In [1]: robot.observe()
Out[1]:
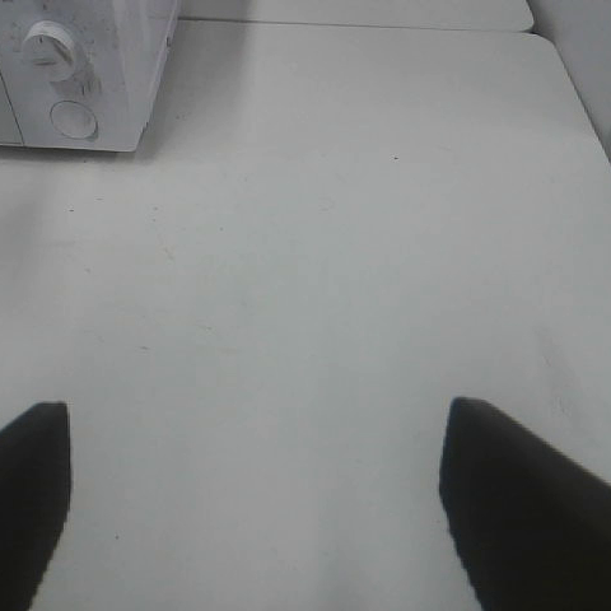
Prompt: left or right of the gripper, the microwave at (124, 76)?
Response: left

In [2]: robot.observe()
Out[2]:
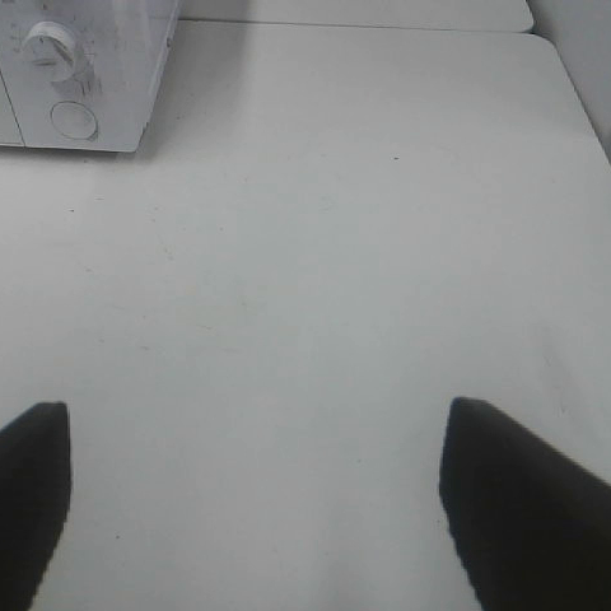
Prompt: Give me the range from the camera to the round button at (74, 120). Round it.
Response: 50 cm

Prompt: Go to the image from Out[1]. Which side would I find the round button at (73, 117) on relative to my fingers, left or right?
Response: left

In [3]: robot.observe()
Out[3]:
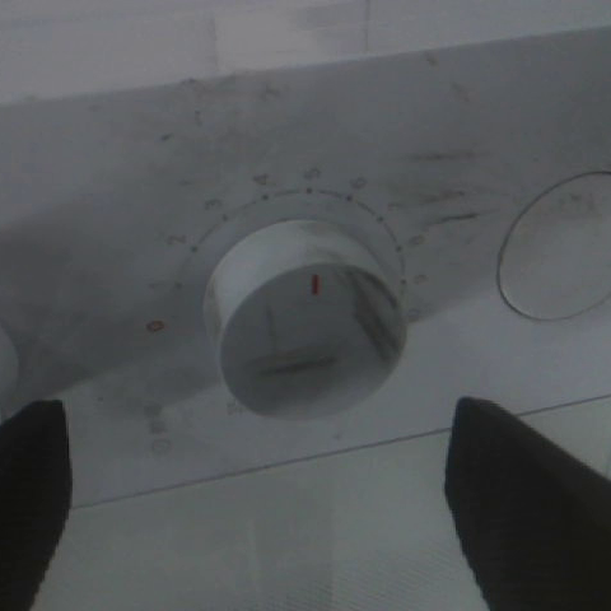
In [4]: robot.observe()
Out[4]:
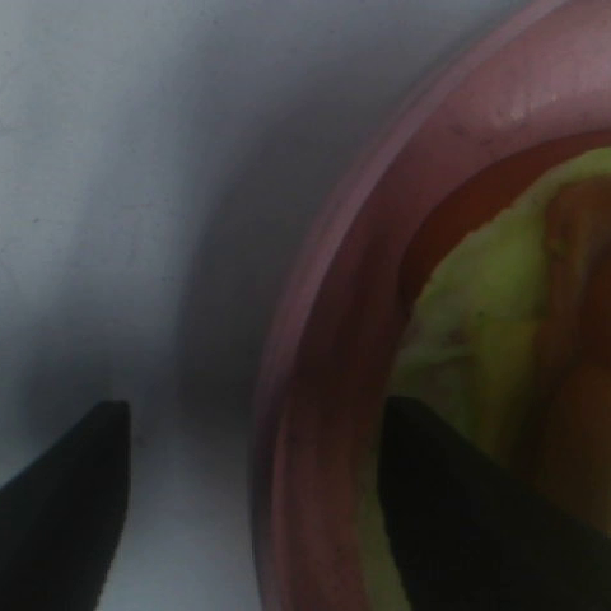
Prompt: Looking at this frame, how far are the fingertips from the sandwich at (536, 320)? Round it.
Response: 6 cm

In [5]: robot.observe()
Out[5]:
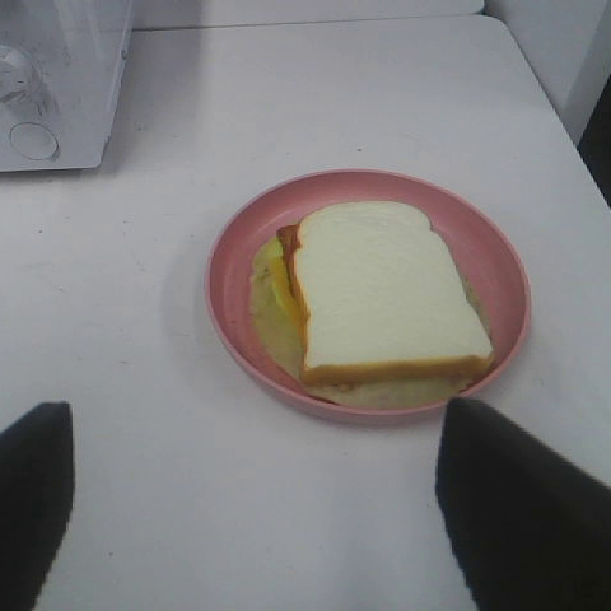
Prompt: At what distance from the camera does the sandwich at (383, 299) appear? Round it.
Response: 38 cm

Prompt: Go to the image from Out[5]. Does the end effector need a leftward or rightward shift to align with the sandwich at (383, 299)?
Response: right

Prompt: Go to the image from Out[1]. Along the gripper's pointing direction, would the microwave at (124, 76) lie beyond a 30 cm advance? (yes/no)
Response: yes

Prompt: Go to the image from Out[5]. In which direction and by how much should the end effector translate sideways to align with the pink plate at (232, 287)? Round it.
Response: left by 1 cm

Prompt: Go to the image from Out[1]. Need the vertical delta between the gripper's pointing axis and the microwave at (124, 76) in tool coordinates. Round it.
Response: up by 5 cm

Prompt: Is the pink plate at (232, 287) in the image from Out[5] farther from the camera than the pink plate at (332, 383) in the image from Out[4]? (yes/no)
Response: yes

